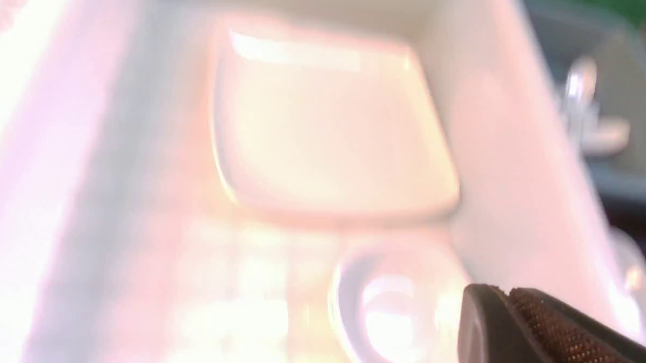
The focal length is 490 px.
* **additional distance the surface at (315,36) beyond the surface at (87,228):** 5.5 inches
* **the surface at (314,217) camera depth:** 15.9 inches
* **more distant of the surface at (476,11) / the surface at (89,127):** The surface at (476,11)
